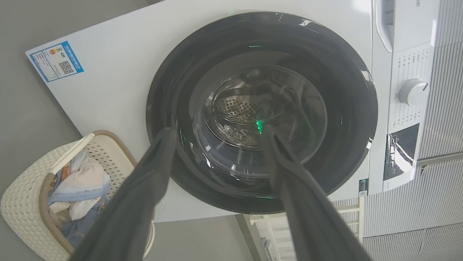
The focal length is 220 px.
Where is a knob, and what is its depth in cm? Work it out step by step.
Location: (412, 92)
Edges: (402, 87), (427, 97)
Apparent span = √((427 - 402)² + (97 - 87)²) = 27 px
Physical span ≈ 5.4 cm
Depth = focal length × physical span / apparent span = 220 × 5.4 / 27 = 44.0 cm
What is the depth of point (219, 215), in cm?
67.2
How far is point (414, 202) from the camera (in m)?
1.80
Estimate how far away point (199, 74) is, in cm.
44.2
